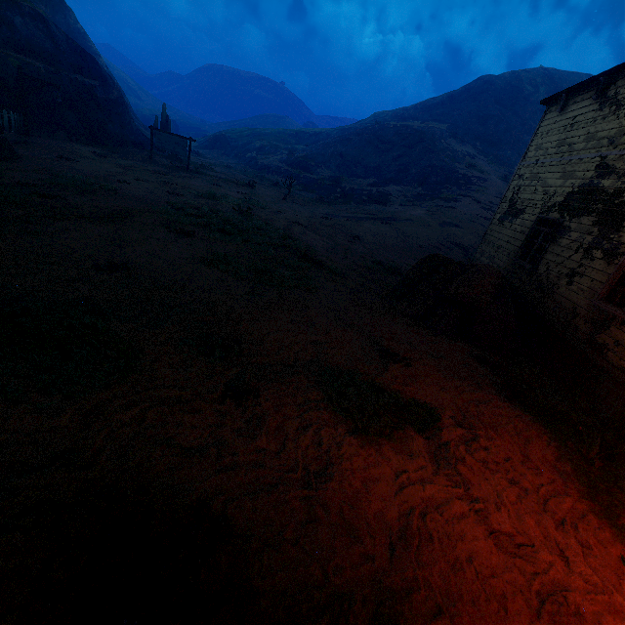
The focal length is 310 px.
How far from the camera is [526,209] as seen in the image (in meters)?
10.6

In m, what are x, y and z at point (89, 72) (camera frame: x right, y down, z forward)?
(-16.66, -17.90, 23.33)

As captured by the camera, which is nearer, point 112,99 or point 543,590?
point 543,590

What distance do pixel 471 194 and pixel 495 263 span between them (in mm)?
18385

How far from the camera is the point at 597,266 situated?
7.02m

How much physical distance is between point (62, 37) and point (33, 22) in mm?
1946

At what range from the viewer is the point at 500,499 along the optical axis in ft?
12.0

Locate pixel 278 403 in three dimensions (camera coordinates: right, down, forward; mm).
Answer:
(-445, 1205, 4125)

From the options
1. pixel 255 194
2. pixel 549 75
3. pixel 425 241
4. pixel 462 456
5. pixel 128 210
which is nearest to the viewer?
pixel 462 456

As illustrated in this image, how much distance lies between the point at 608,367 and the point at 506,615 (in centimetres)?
538

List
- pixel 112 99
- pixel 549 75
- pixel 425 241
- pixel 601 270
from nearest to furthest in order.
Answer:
pixel 601 270 → pixel 425 241 → pixel 112 99 → pixel 549 75

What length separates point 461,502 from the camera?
3.47 metres

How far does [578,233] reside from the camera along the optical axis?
7.91 m

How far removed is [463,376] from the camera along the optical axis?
618cm

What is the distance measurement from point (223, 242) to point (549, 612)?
9914 mm

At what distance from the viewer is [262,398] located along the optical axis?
4.08 metres

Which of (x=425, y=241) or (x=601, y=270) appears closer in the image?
(x=601, y=270)

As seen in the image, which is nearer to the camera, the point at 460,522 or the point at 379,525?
the point at 379,525

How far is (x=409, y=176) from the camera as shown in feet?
105

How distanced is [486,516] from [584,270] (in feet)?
22.1

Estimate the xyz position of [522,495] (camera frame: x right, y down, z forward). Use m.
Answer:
(2.59, 2.25, 3.85)

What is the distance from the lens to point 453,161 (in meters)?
33.0

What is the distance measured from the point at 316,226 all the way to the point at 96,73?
22409 millimetres
